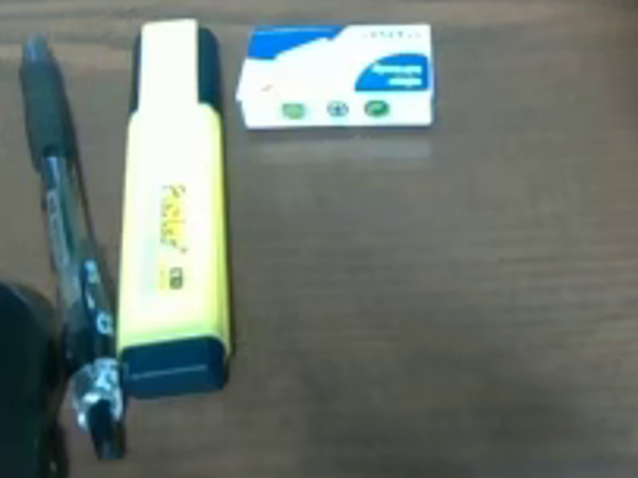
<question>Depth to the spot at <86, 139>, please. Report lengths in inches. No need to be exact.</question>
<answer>12</answer>
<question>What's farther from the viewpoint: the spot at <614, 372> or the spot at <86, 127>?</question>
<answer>spot at <86, 127></answer>
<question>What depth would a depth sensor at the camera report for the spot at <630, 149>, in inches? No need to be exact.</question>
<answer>11</answer>
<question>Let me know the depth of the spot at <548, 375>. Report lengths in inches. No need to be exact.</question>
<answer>9</answer>
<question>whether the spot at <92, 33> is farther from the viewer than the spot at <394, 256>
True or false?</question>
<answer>true</answer>
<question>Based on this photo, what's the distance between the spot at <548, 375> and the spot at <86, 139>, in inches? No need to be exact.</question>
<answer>6</answer>
